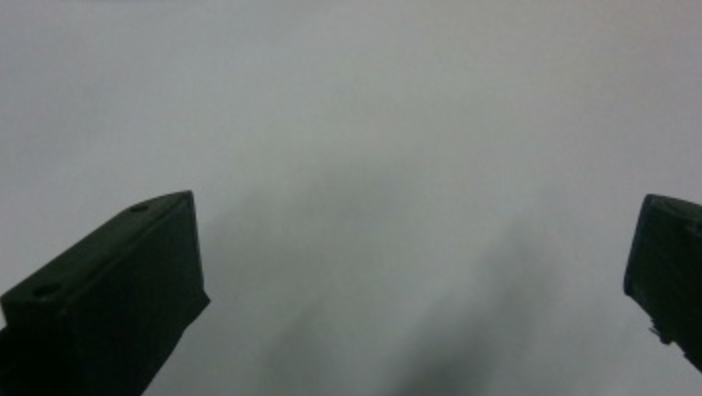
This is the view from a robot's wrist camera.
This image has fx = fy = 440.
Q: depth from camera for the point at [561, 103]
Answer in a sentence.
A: By my estimate, the point at [561, 103] is 17.7 centimeters from the camera.
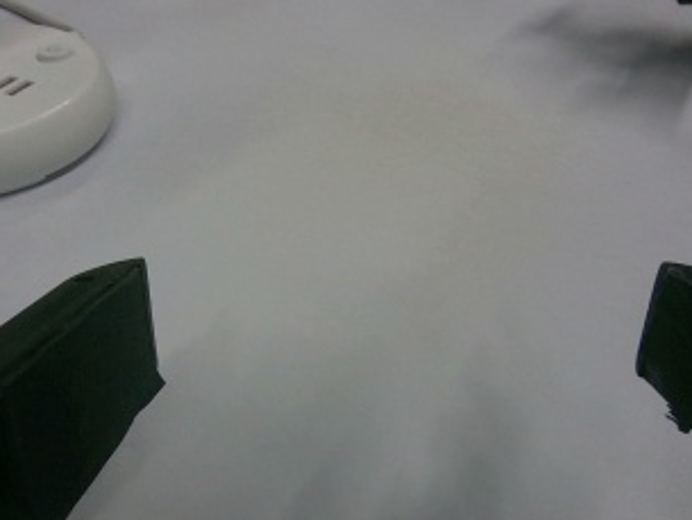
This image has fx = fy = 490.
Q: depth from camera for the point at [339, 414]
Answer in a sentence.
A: By my estimate, the point at [339, 414] is 15.4 centimeters from the camera.
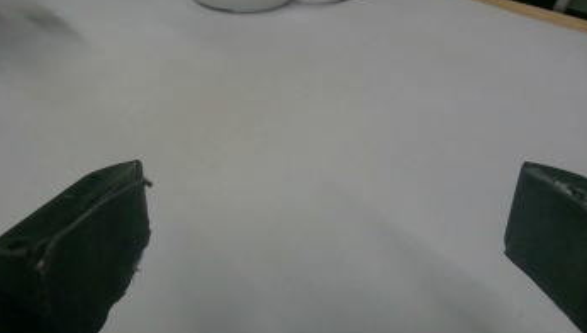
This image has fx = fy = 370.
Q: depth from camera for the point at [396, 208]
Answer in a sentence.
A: By my estimate, the point at [396, 208] is 19.1 centimeters from the camera.
